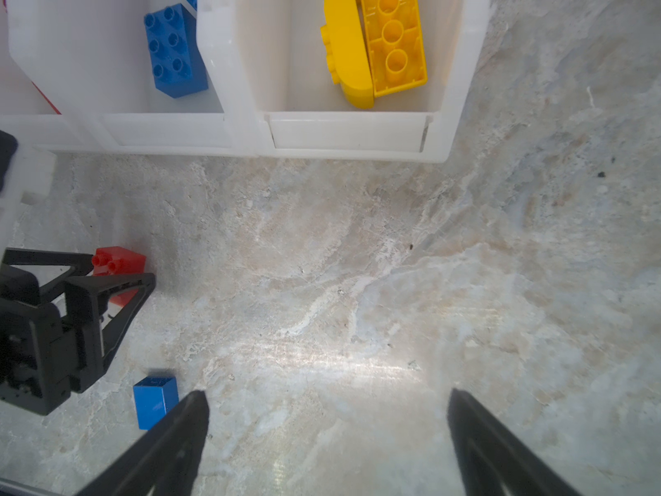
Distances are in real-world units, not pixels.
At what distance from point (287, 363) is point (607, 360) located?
222 mm

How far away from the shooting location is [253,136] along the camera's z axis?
17.2 centimetres

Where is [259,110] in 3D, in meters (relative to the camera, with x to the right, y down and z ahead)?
(-0.041, -0.074, 0.159)

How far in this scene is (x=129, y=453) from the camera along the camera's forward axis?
6.7 cm

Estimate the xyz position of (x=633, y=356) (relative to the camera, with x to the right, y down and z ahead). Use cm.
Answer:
(19.4, 6.5, 17.8)

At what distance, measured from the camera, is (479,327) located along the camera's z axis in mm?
196

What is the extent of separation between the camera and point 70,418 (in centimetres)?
28.5

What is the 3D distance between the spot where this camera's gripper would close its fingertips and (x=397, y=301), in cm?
12.3

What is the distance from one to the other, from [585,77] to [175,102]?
0.940ft

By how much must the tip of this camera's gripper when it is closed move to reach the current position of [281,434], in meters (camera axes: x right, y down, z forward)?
(-0.041, 0.098, 0.142)

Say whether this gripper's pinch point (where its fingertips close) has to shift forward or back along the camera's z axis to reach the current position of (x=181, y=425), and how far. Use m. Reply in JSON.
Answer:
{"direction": "back", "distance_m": 0.017}

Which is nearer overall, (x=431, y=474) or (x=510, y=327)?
(x=510, y=327)

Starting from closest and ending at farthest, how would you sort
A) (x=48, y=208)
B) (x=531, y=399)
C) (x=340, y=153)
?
(x=340, y=153)
(x=531, y=399)
(x=48, y=208)

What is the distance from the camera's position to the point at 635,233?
172mm

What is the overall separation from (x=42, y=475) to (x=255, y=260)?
13.60 inches

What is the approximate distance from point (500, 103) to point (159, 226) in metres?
0.275

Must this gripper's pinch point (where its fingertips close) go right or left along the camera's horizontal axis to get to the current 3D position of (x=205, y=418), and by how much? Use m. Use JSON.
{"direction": "left", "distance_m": 0.041}

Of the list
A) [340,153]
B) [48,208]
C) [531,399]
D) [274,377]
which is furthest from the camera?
[48,208]

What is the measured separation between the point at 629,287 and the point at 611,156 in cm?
7.7

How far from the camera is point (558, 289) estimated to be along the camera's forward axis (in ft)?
0.601

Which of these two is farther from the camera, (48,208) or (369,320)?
(48,208)

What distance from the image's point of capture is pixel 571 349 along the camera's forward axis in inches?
7.28

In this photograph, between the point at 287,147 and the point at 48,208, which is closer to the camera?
the point at 287,147

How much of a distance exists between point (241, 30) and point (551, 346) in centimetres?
25.7

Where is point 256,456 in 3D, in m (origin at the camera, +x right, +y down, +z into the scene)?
(-0.065, 0.170, 0.243)

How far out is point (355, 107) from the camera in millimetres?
196

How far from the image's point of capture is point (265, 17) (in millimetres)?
161
